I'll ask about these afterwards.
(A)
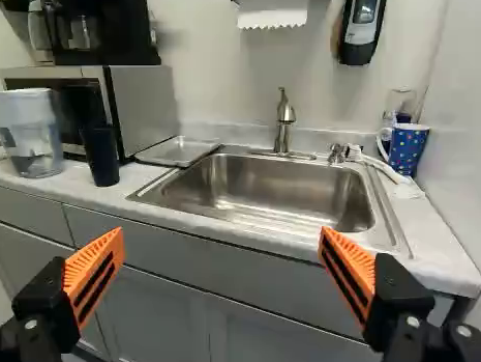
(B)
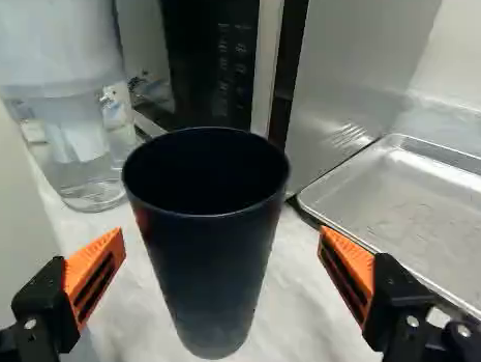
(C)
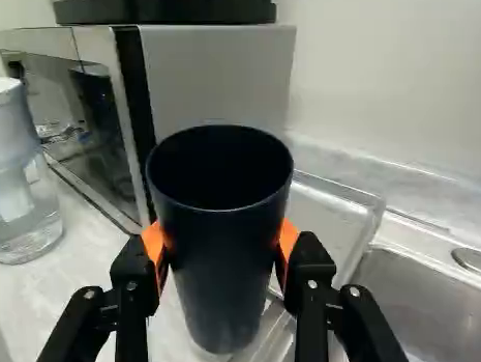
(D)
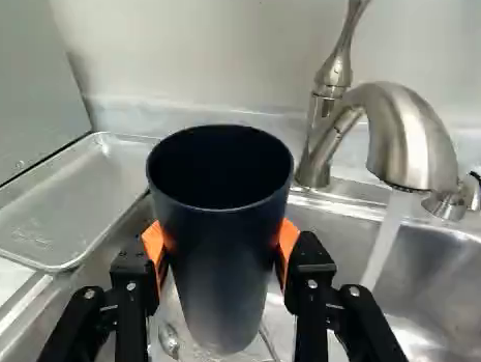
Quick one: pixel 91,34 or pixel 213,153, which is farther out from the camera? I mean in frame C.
That would be pixel 91,34.

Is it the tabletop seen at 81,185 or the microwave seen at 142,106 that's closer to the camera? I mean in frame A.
The tabletop is closest.

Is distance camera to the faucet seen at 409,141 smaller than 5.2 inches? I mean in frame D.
No.

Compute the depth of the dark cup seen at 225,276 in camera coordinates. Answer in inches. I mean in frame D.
Approximately 4.9 inches.

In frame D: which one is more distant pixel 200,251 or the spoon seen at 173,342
That's the spoon seen at 173,342.

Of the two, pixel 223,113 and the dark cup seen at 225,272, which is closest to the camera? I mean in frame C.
The dark cup seen at 225,272 sits closer.

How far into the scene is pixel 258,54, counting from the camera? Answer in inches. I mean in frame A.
Roughly 37.1 inches.

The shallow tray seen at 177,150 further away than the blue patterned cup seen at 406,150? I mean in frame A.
Yes.

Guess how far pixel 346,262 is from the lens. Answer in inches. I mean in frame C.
It's about 15.3 inches away.

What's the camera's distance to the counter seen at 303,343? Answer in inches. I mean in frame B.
It's 8.4 inches away.

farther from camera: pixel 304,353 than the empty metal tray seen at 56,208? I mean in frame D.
No.

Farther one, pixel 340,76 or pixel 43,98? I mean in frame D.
It's pixel 43,98.

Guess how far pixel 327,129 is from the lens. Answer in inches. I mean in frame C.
That's 22.6 inches.

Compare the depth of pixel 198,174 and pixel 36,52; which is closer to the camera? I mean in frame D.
Pixel 198,174 is closer to the camera.

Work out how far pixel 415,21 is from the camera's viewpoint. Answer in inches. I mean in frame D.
It's roughly 14.4 inches from the lens.

